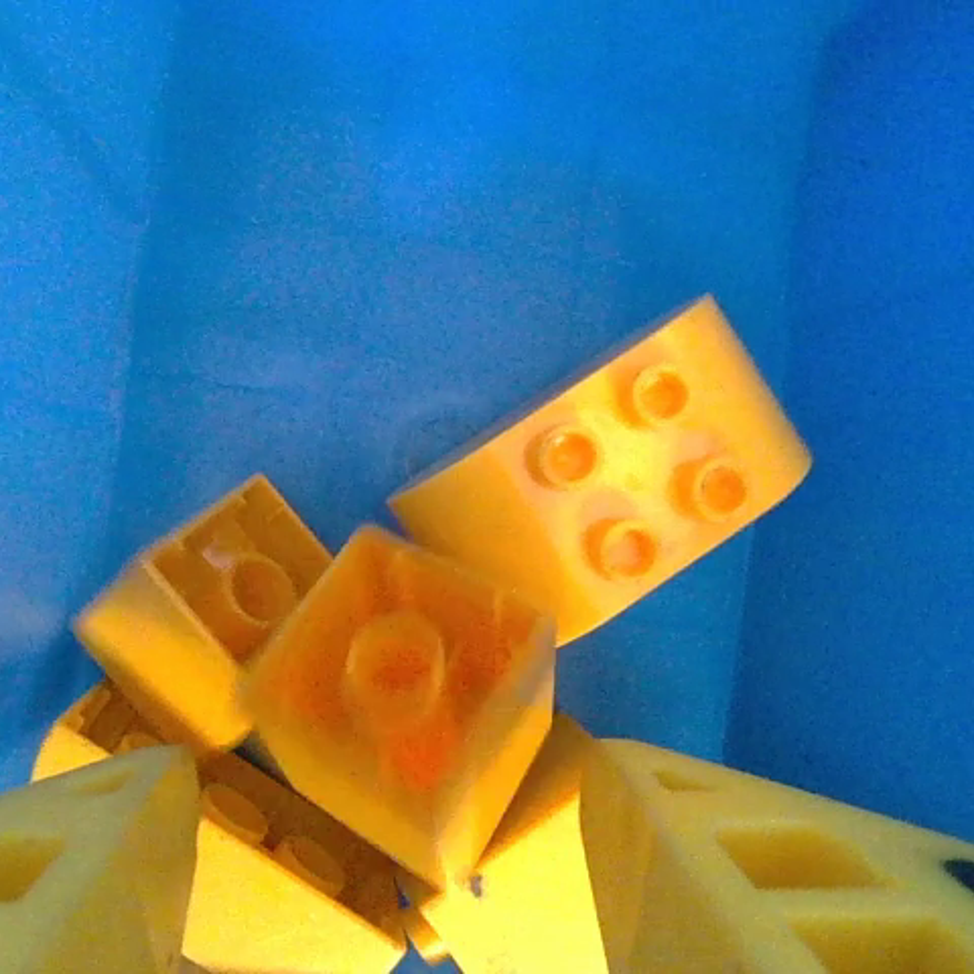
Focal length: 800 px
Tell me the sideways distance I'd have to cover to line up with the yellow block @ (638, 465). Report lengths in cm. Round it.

Right by 4 cm.

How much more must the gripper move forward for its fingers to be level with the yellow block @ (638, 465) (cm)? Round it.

~4 cm.

